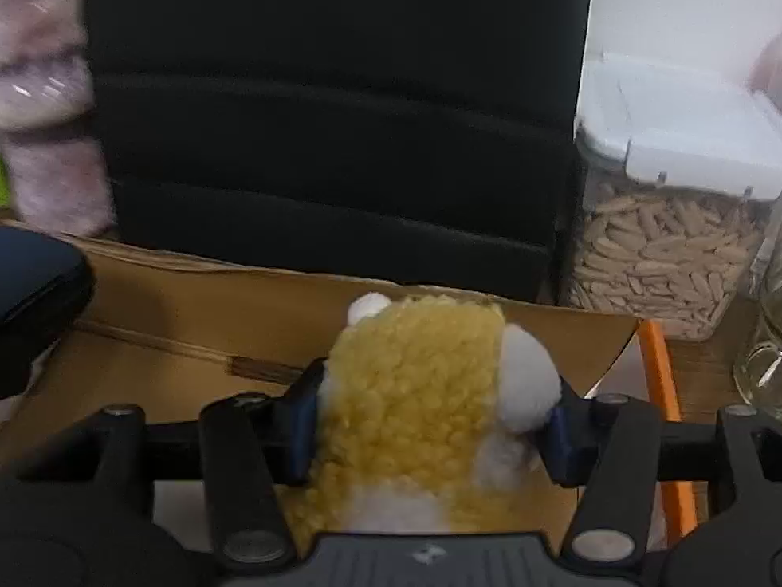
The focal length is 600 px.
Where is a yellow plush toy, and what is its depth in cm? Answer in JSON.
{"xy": [432, 391], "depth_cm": 11.1}
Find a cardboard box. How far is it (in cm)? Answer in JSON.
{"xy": [171, 333], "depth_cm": 28.6}
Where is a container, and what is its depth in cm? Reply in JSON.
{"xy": [689, 157], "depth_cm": 23.8}
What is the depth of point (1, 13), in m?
0.248
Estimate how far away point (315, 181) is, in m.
0.291
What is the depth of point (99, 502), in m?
0.057
